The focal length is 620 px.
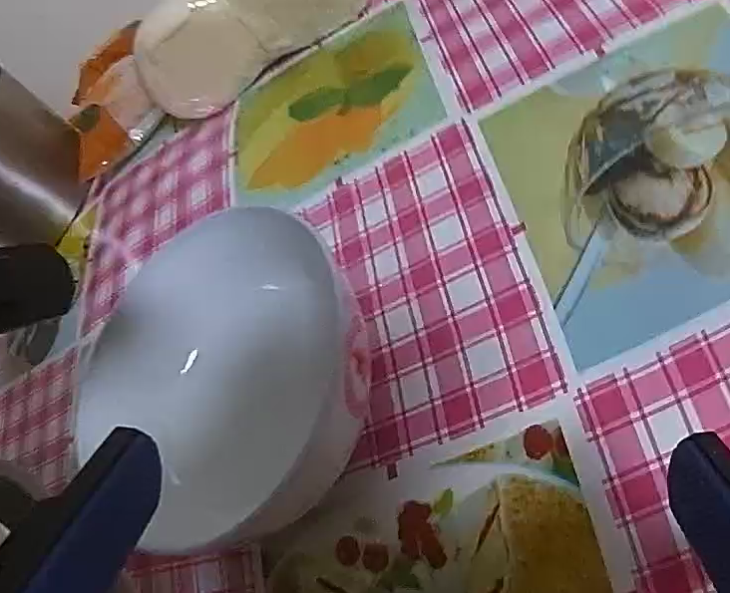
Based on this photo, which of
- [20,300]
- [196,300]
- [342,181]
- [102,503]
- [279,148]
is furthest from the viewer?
[279,148]

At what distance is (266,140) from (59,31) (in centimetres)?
33.0

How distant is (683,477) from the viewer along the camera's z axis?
0.330 ft

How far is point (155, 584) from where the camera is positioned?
0.220 meters

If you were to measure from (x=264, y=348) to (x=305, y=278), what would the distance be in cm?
3.4

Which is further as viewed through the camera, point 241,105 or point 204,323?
point 241,105

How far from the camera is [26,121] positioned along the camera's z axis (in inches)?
14.98

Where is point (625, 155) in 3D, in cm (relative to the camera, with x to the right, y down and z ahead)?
(8.8, -4.7, 19.1)

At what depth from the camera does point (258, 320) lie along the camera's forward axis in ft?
0.712

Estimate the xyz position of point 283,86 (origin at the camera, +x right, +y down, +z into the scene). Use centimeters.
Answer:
(-4.6, -11.6, 32.4)

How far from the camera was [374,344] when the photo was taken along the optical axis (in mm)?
216

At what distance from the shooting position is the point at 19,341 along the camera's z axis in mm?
375

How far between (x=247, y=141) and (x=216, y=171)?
0.078 ft

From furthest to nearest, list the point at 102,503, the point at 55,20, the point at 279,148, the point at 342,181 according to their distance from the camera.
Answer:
1. the point at 55,20
2. the point at 279,148
3. the point at 342,181
4. the point at 102,503

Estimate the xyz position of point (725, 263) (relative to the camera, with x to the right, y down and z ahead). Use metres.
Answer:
(0.105, -0.008, 0.157)

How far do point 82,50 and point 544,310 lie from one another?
50.2 cm

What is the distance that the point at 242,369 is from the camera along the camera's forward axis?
218 millimetres

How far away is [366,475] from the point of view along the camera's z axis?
0.193 m

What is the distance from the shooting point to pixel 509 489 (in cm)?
16.6

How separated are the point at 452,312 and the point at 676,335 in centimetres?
7.5

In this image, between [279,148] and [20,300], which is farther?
[279,148]

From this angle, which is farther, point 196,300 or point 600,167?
point 196,300

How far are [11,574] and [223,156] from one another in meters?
0.277
